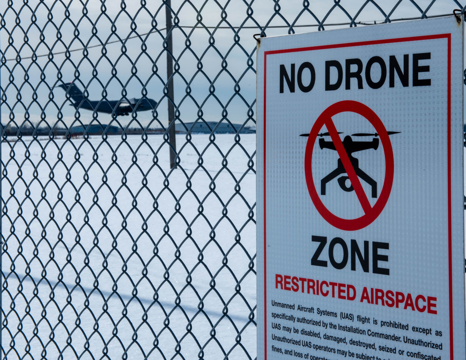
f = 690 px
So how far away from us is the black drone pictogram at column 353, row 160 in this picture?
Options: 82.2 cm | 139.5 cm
139.5 cm
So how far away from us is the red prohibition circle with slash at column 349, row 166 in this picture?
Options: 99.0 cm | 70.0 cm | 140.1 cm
140.1 cm
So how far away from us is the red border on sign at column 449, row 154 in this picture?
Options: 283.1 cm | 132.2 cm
132.2 cm
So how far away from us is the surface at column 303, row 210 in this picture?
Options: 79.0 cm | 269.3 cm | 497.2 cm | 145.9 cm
145.9 cm
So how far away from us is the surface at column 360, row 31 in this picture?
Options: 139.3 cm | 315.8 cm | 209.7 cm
139.3 cm
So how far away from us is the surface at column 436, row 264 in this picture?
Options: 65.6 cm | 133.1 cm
133.1 cm
